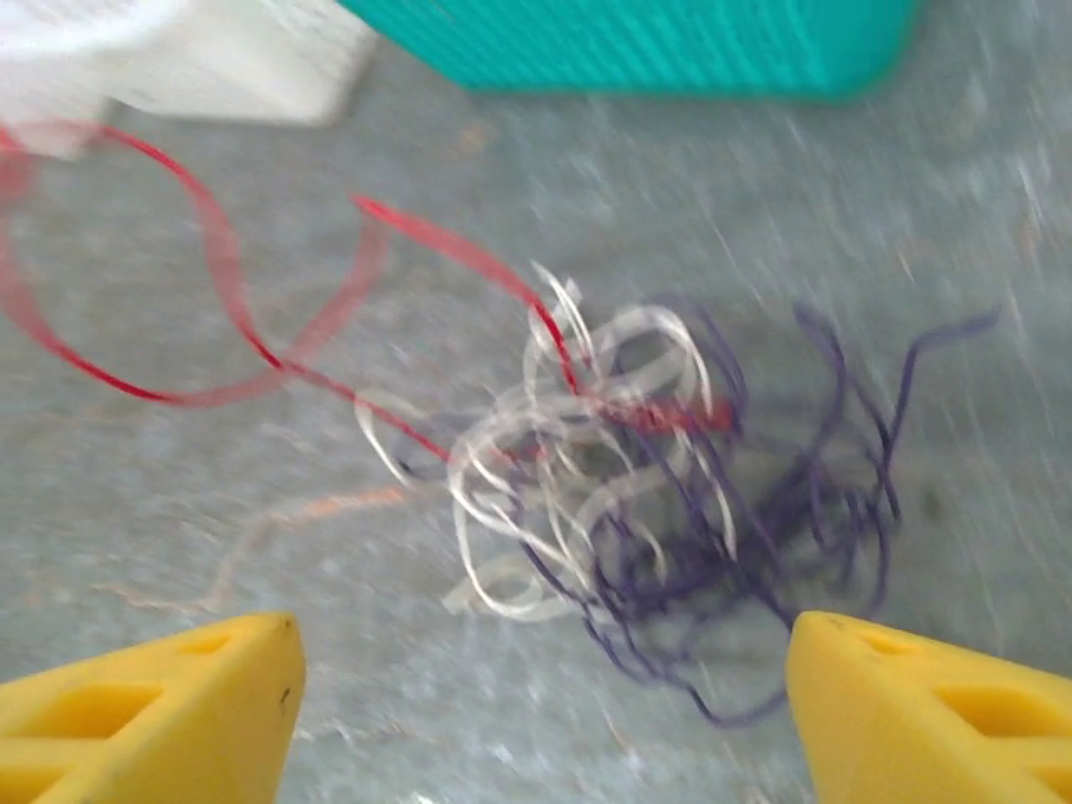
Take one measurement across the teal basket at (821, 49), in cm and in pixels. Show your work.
Actual size ≈ 19.1 cm
Edges: (406, 49), (901, 49)
Size in the image = 901 − 406 = 495 px
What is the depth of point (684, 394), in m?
0.215
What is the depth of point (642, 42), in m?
0.217
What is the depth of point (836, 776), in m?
0.080
